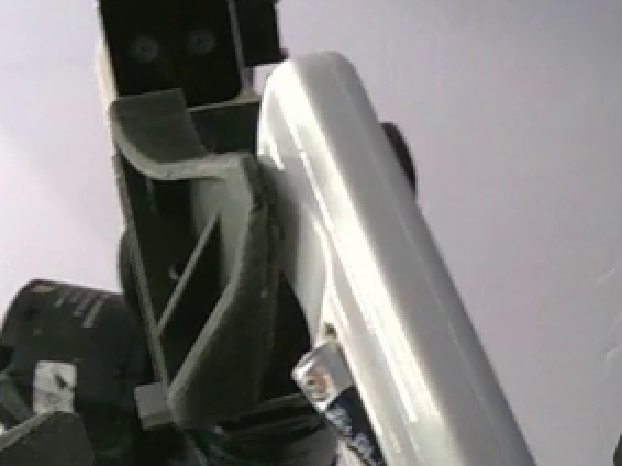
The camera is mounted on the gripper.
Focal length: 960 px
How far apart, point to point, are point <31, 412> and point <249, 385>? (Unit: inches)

5.4

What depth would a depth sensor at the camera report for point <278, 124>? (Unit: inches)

7.4

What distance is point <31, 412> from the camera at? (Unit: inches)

13.0

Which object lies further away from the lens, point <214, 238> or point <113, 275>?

point <113, 275>

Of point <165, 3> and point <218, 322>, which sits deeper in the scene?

point <165, 3>

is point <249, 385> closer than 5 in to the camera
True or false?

False.

